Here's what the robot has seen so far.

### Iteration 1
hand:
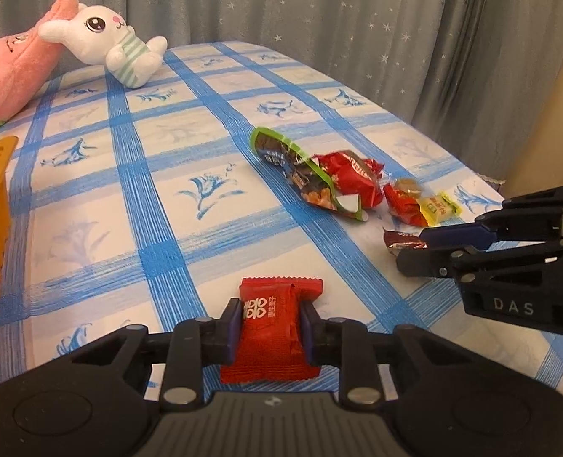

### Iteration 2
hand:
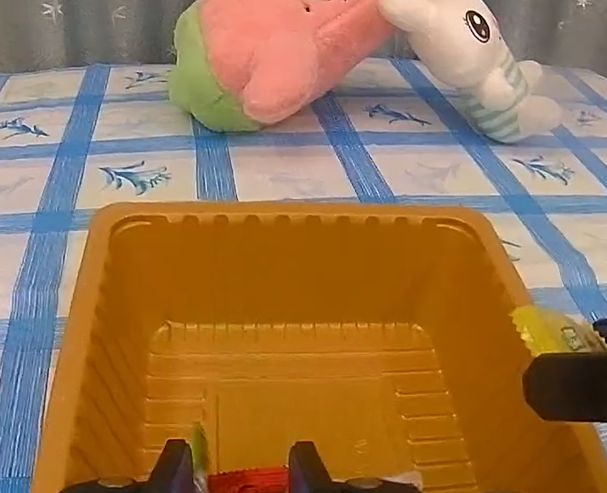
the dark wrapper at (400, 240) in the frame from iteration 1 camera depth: 206mm
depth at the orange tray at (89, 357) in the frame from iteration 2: 244mm
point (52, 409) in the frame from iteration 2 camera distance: 217mm
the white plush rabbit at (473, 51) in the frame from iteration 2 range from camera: 496mm
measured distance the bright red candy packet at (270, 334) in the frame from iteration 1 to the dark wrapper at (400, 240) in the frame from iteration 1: 120mm
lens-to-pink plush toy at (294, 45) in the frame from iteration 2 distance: 480mm
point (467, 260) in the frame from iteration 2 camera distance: 341mm
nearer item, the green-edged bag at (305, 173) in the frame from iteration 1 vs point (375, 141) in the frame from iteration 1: the green-edged bag at (305, 173) in the frame from iteration 1
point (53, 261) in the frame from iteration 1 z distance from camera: 181mm
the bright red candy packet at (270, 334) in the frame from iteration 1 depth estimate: 132mm
